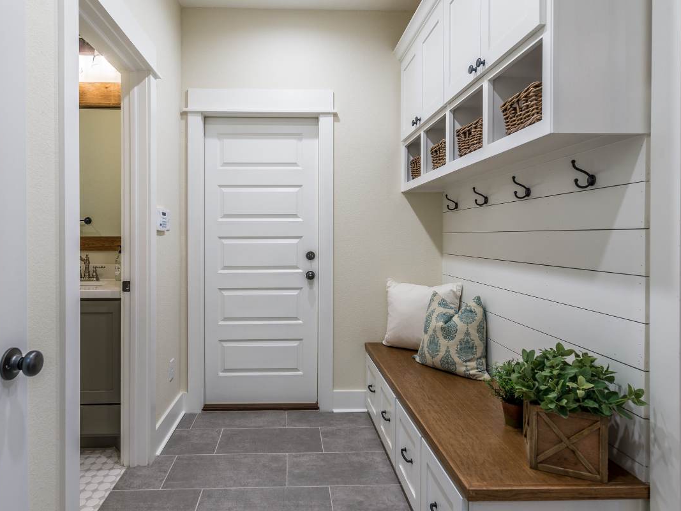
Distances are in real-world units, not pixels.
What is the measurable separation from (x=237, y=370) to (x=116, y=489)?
1.06 metres

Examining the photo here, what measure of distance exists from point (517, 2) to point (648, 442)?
1393 millimetres

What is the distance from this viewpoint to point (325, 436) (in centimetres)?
248

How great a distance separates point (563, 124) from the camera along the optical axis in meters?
1.25

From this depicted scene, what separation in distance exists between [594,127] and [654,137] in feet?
0.51

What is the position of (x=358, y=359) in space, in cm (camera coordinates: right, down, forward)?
(12, 71, 292)

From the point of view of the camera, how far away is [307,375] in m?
2.92

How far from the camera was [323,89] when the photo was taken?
9.28 ft

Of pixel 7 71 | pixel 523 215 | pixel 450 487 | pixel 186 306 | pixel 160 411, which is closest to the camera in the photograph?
pixel 7 71

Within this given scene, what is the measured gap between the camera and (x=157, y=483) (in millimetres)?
1959

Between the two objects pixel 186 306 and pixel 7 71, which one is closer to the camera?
pixel 7 71

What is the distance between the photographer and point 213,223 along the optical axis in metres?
2.83

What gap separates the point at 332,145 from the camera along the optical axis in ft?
9.31

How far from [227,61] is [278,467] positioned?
2.46 m

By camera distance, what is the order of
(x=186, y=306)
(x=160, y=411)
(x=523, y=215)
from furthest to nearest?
(x=186, y=306) → (x=160, y=411) → (x=523, y=215)

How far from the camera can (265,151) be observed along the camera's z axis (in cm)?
287

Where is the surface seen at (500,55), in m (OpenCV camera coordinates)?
(0.55, -0.70, 1.51)

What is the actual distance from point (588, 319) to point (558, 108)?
28.1 inches

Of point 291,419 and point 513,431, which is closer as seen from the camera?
point 513,431

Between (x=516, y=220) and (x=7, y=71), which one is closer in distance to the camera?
(x=7, y=71)

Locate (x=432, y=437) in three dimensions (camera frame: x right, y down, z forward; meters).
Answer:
(0.32, 0.63, 1.50)

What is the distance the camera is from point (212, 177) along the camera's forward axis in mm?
2832

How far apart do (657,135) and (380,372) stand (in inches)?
66.0
